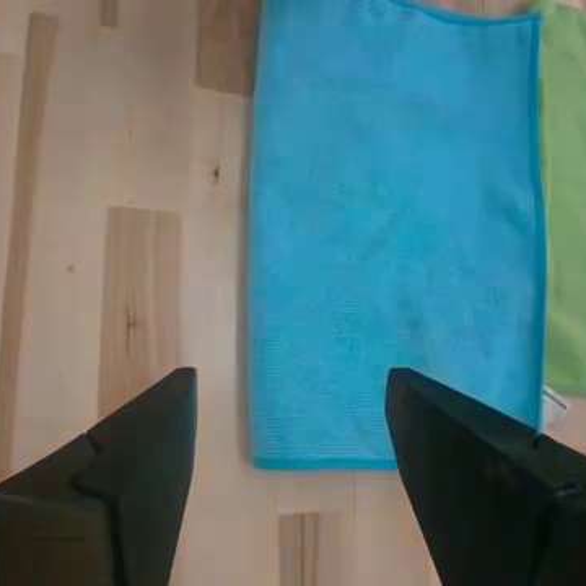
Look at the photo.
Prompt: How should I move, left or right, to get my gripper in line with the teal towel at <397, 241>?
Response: right

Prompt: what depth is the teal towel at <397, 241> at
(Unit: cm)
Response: approximately 30.9 cm

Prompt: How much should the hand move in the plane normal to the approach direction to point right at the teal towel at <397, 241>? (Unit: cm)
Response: right by 7.9 cm; down by 2.3 cm

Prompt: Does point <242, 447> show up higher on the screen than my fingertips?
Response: no

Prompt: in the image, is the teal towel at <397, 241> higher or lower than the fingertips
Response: higher

